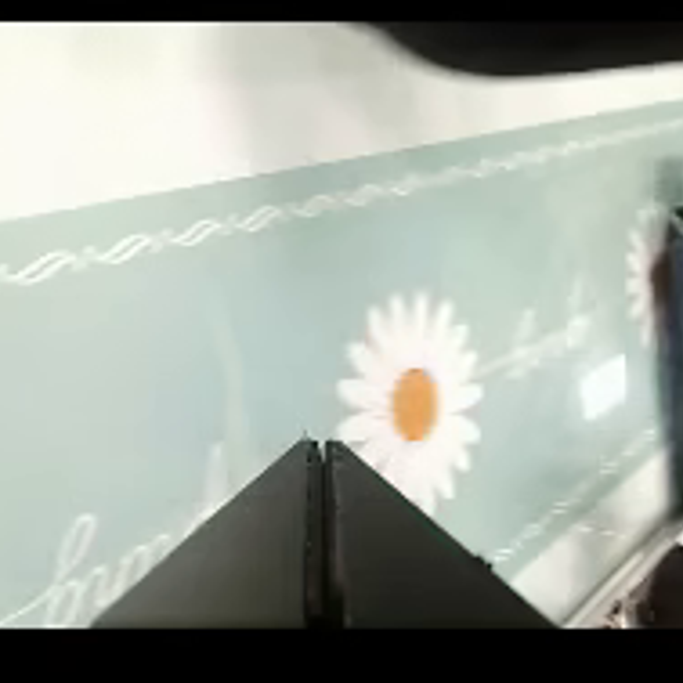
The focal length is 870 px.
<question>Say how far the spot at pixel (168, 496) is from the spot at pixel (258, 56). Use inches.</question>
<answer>7</answer>
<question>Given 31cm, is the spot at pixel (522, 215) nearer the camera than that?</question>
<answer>no</answer>
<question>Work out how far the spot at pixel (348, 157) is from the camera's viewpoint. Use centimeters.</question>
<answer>40</answer>
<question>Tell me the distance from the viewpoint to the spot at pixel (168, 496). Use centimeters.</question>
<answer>33</answer>
